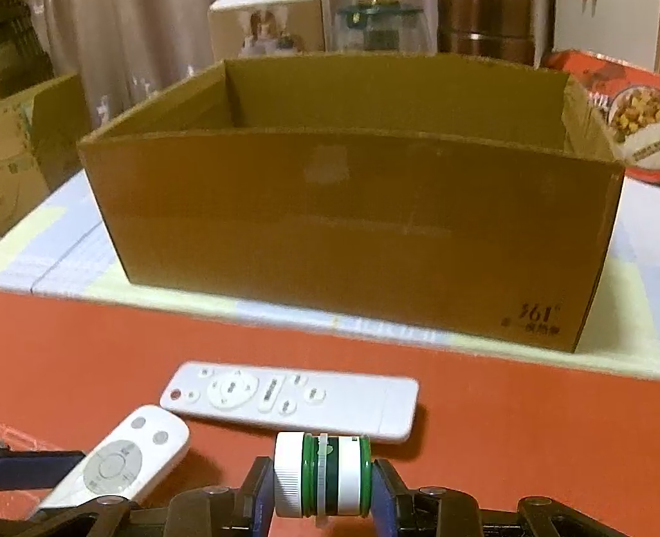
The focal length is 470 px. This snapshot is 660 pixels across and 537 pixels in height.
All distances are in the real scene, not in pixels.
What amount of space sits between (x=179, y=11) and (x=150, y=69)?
259 millimetres

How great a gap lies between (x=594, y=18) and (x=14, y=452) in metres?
1.078

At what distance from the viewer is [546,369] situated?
0.878 ft

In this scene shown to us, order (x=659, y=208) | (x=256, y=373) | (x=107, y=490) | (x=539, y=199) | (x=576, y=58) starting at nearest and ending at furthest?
(x=107, y=490) < (x=539, y=199) < (x=256, y=373) < (x=659, y=208) < (x=576, y=58)

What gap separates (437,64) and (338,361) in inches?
10.87

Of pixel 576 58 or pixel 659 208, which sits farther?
pixel 576 58

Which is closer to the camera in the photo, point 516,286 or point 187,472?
point 187,472

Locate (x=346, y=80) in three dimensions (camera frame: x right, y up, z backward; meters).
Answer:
(0.016, 0.178, -0.429)

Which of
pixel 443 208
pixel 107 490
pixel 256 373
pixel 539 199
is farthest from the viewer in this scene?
pixel 256 373

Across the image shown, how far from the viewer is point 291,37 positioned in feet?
1.701

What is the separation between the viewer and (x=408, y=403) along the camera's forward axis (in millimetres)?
232

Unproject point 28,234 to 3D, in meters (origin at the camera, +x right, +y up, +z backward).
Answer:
(-0.345, 0.054, -0.479)

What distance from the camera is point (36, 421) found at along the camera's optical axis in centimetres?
26.3

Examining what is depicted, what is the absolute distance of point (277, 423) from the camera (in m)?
0.234

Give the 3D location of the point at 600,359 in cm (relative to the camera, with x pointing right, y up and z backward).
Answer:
(17.2, -5.1, -26.7)

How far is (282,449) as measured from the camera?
0.135 metres

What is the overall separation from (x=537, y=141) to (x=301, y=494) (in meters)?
0.381

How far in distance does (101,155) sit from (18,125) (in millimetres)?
944

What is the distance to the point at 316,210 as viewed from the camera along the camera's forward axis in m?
0.271

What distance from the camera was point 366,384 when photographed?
9.67 inches

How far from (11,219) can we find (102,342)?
108.0 cm

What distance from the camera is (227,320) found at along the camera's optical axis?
0.331 meters

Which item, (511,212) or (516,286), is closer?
(511,212)
